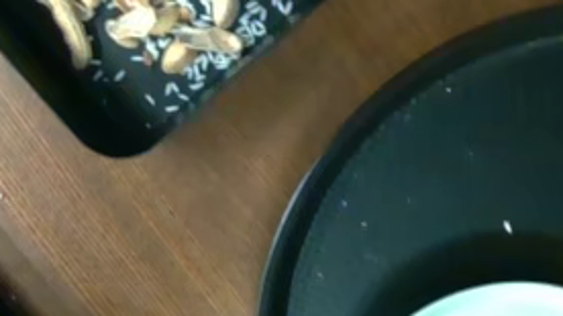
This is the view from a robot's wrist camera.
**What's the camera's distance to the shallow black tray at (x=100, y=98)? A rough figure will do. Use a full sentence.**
By my estimate, the shallow black tray at (x=100, y=98) is 14in from the camera.

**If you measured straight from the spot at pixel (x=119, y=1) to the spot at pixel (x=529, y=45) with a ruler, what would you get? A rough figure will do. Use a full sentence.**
The segment joining the spot at pixel (x=119, y=1) and the spot at pixel (x=529, y=45) has a length of 8in.

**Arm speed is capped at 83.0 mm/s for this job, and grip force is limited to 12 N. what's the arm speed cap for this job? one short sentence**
The arm speed cap is 83.0 mm/s.

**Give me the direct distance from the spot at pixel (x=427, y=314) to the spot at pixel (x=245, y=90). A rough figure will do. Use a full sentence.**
The estimated distance from the spot at pixel (x=245, y=90) to the spot at pixel (x=427, y=314) is 6in.

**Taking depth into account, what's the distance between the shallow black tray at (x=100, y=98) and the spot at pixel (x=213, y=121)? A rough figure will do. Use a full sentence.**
The spot at pixel (x=213, y=121) lies at a distance from the shallow black tray at (x=100, y=98) of about 2in.

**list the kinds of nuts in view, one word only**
Peanuts

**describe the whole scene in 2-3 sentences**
A black tray with rounded corners sits at the top left, holding peanuts in shells and scattered white grains. A large round dark tray or pan fills the right side, with a few specks on it and part of a pale rounded object at the bottom edge. Both are on a brown wood-grain surface.

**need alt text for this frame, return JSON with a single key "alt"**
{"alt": "Black tray of peanuts and white grains beside a round dark tray or pan on a wooden surface"}

